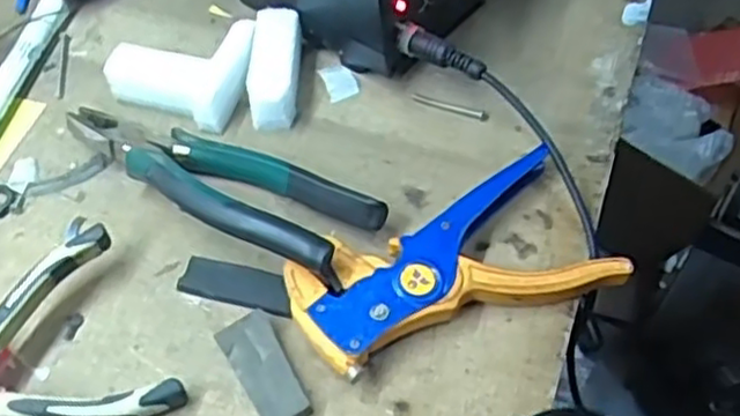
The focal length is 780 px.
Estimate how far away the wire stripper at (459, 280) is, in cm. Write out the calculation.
Edges: (352, 377), (628, 258)
Physical size ≈ 15.6 cm
Size in the image = √((628 − 352)² + (377 − 258)²) = 301 px
Depth = focal length × physical size / size in the image = 780 × 15.6 / 301 = 40.4 cm
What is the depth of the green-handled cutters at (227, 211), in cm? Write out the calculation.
Edges: (69, 112), (333, 256)
Physical size ≈ 16.8 cm
Size in the image = √((333 − 69)² + (256 − 112)²) = 301 px
Depth = focal length × physical size / size in the image = 780 × 16.8 / 301 = 43.5 cm
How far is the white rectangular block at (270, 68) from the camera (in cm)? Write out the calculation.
Edges: (278, 7), (268, 130)
Physical size ≈ 7.8 cm
Size in the image = √((278 − 268)² + (130 − 7)²) = 123 px
Depth = focal length × physical size / size in the image = 780 × 7.8 / 123 = 49.5 cm
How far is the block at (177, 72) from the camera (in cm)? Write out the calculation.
Edges: (102, 70), (246, 70)
Physical size ≈ 9.4 cm
Size in the image = 246 − 102 = 144 px
Depth = focal length × physical size / size in the image = 780 × 9.4 / 144 = 50.9 cm
